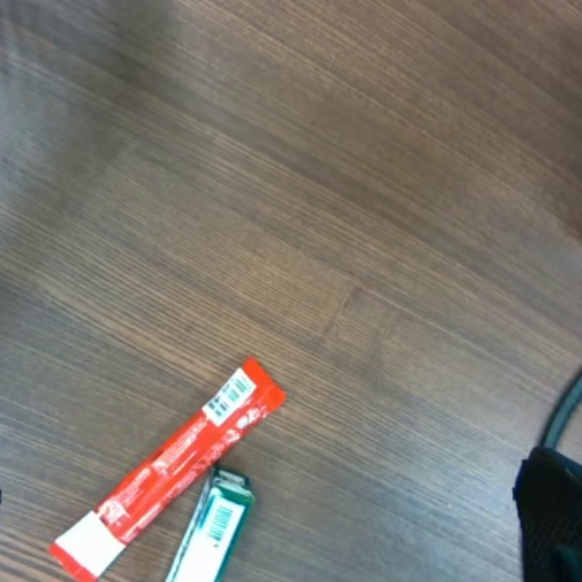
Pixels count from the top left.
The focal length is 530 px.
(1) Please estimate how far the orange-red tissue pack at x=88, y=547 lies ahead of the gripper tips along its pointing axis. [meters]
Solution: 0.13 m.
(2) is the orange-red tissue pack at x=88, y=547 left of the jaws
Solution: Yes.
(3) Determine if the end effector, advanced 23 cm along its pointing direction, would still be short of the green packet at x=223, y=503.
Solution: No.
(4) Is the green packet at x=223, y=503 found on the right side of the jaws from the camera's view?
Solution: No.
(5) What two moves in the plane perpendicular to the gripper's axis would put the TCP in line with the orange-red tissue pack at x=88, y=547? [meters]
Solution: 0.10 m left; 0.19 m down.
